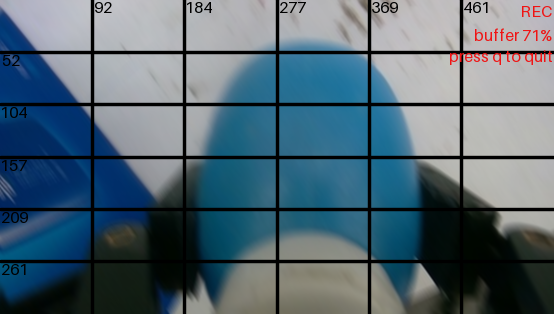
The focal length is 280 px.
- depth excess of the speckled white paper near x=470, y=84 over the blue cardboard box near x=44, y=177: 0.034 meters
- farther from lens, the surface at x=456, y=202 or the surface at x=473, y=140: the surface at x=473, y=140
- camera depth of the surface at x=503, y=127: 0.207 meters
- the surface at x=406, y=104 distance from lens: 0.208 meters
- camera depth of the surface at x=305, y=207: 0.068 meters
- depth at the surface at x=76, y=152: 0.195 meters
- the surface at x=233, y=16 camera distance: 0.198 meters
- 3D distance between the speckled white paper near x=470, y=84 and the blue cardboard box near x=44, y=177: 0.286 meters
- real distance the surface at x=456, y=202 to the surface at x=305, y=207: 0.041 meters
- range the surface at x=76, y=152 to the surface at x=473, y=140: 0.288 meters
